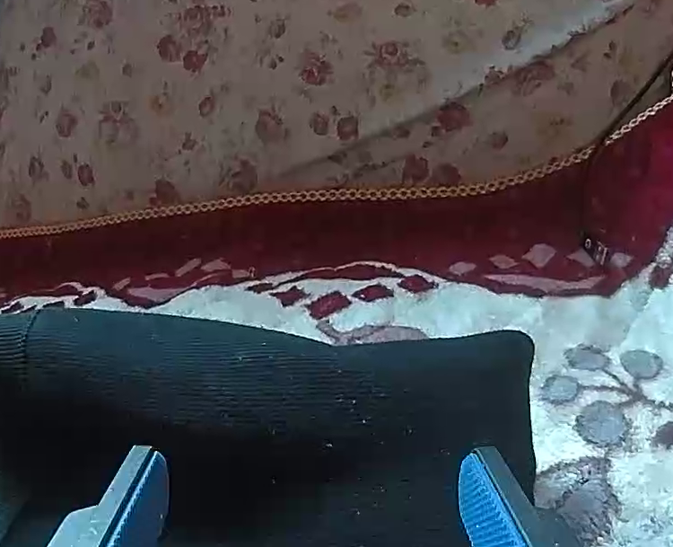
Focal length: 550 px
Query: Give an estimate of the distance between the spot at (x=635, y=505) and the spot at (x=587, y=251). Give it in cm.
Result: 20 centimeters.
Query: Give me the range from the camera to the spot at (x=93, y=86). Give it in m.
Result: 0.49 meters.
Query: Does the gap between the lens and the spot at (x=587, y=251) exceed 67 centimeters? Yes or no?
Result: No.
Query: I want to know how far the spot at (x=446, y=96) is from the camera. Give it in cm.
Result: 42 centimeters.
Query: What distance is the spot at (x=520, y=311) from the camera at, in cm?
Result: 32 centimeters.
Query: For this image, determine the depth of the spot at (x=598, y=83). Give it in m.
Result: 0.39 meters.
